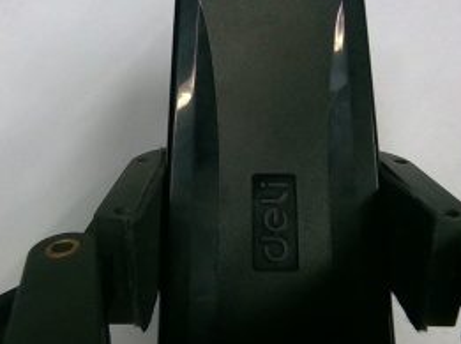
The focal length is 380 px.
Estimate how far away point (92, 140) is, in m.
0.144
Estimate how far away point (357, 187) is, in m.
0.079
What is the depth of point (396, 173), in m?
0.079
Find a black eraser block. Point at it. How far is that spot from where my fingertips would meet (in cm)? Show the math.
Where the fingertips would meet: at (266, 179), depth ≈ 11.4 cm
Black eraser block: at (274, 180), depth ≈ 7.9 cm
Forward = object depth - fingertip depth = 7.9 - 11.4 = -3.5 cm
Right of the fingertips ≈ -0.1 cm
Down from the fingertips ≈ -0.2 cm
Total distance = √(forward² + right² + down²) = √((-3.5)² + (-0.1)² + (-0.2)²) = 3.5 cm
